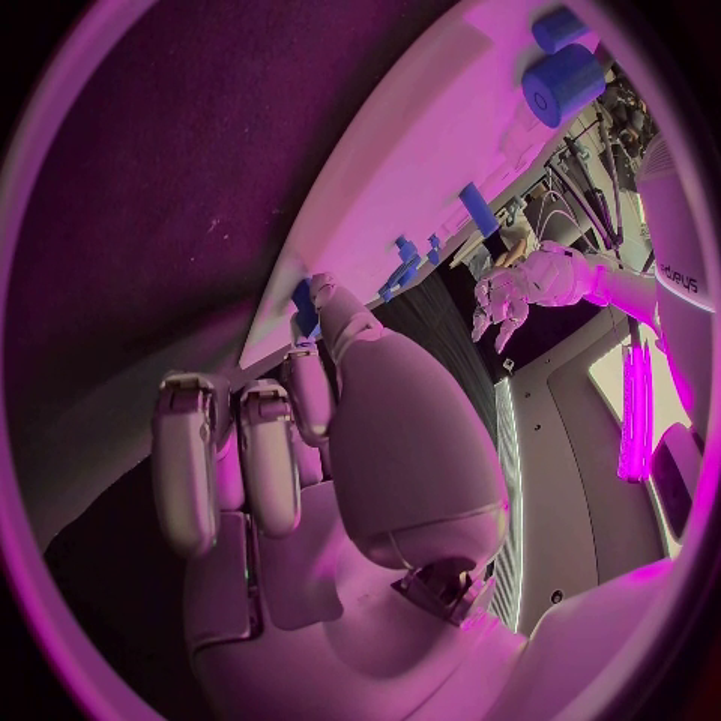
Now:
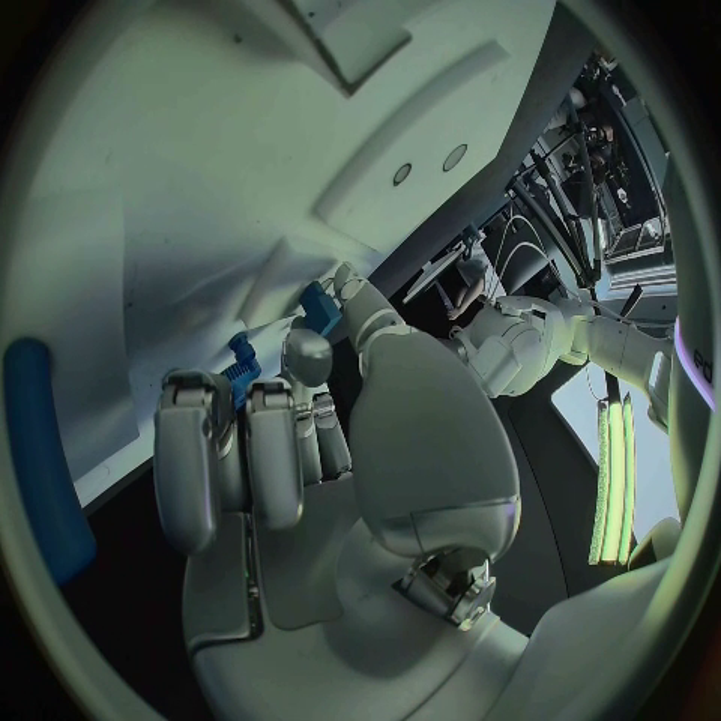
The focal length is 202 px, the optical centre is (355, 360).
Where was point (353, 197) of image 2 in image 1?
[491, 183]
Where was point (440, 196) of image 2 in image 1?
[509, 180]
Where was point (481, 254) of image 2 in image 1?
[523, 221]
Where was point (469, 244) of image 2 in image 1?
[512, 211]
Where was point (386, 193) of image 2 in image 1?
[497, 182]
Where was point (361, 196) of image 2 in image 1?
[492, 183]
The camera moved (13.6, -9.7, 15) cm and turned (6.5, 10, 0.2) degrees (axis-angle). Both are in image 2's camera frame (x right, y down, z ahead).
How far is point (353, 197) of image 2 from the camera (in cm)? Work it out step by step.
Same point in image 1: (491, 183)
Lens distortion: too large to triangulate
Depth ≈ 8.1 cm
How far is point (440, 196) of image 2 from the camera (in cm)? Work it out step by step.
Same point in image 1: (509, 180)
Lens distortion: too large to triangulate
Depth ≈ 14.5 cm
